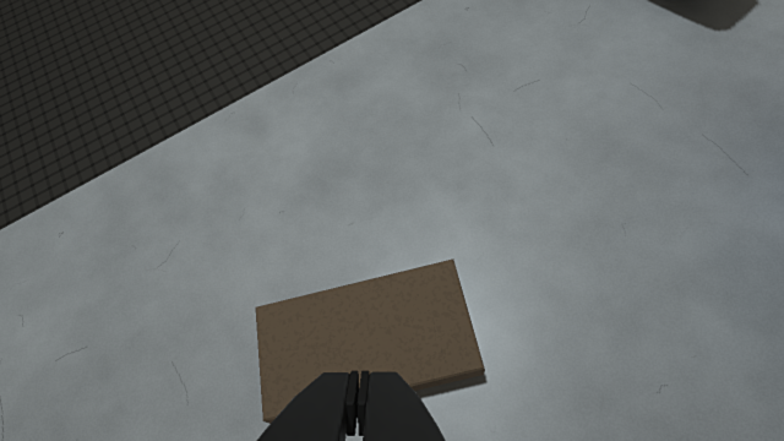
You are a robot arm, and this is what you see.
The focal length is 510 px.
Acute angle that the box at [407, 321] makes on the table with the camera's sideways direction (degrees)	11
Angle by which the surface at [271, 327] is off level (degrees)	0
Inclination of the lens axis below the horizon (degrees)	61
